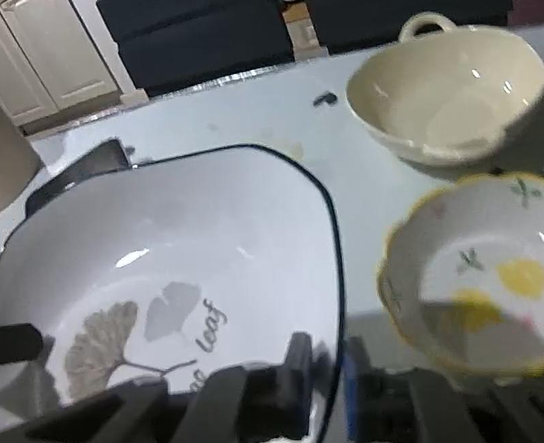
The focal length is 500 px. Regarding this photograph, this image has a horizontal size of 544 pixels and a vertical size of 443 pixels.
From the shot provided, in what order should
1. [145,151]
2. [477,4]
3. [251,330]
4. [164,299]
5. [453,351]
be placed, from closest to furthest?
[251,330] → [164,299] → [453,351] → [145,151] → [477,4]

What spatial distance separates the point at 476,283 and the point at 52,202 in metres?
0.257

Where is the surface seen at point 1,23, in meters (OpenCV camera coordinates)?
(-1.500, -1.066, 2.322)

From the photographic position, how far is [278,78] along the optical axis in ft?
2.001

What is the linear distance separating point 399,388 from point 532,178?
10.53 inches

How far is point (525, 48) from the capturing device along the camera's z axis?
0.394 meters

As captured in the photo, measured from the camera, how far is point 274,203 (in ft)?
0.640

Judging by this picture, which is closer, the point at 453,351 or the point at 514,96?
the point at 453,351

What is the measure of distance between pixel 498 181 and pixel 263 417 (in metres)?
0.281

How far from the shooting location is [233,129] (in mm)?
563

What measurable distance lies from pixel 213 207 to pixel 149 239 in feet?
0.121

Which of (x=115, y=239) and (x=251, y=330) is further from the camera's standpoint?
(x=115, y=239)

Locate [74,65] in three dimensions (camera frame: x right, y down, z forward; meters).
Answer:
(-1.087, -0.837, 2.507)

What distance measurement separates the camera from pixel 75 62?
2.487 metres

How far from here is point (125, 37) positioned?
1.027m

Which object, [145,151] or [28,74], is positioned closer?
[145,151]

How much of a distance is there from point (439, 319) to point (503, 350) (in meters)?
0.046

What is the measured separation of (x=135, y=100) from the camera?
8.343 feet

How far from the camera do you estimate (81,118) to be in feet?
9.020

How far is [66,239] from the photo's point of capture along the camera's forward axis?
227mm

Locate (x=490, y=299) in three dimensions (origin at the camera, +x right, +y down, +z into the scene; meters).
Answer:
(0.138, 0.050, 0.297)

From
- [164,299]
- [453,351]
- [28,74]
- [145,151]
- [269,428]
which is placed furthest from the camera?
[28,74]

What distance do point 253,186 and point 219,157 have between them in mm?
21
